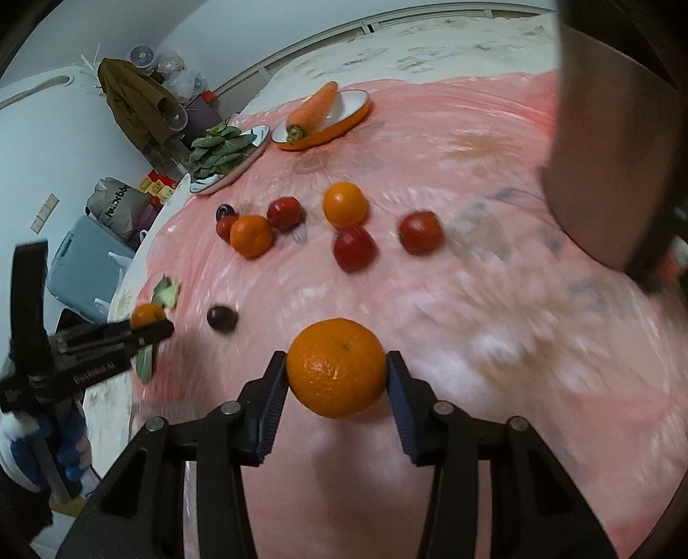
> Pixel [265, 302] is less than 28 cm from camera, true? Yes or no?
Yes
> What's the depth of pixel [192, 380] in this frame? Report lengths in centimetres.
21.7 cm
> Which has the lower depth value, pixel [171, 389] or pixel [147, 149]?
Pixel [171, 389]
